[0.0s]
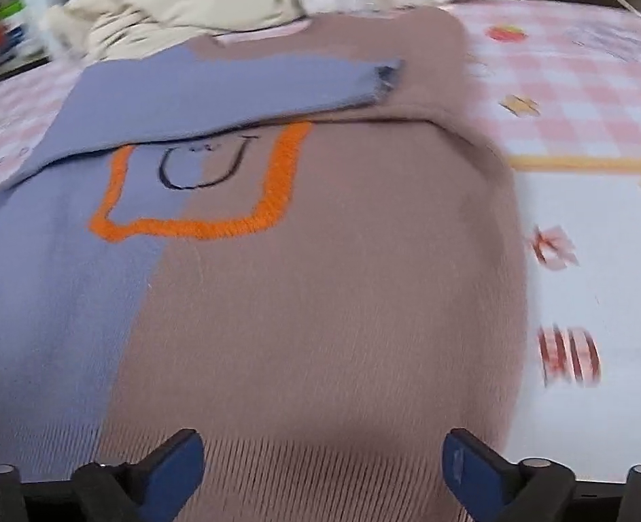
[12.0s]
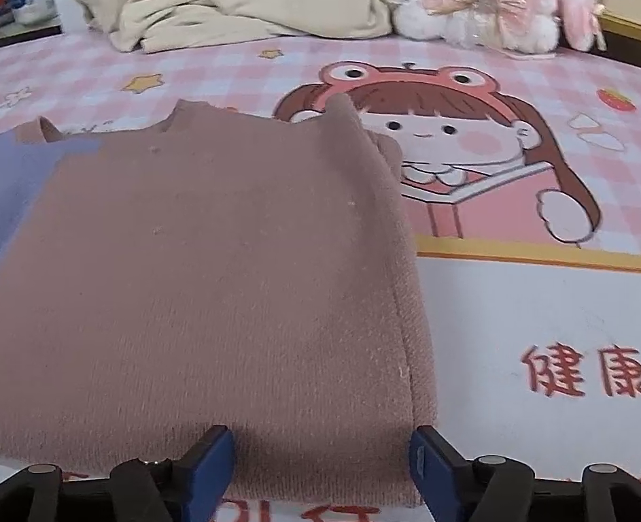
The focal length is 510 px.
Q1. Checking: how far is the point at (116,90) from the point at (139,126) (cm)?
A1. 7.7

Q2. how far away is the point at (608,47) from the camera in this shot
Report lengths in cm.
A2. 46.5

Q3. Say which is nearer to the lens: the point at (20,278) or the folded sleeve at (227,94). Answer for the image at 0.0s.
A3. point at (20,278)

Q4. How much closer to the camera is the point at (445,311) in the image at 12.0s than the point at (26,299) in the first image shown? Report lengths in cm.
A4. 4.9

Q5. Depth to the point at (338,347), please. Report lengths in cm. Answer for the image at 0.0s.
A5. 21.2

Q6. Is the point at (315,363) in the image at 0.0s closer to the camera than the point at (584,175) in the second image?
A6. Yes.

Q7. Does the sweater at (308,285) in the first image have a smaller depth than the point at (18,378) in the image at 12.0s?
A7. No.

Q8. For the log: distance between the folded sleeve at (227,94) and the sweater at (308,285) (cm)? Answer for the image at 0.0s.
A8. 20.6

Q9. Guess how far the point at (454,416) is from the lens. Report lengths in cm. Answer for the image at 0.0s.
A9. 18.3

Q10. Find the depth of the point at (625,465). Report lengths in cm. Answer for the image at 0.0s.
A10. 15.9

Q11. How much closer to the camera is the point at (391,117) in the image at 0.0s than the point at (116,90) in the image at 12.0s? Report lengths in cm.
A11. 6.5

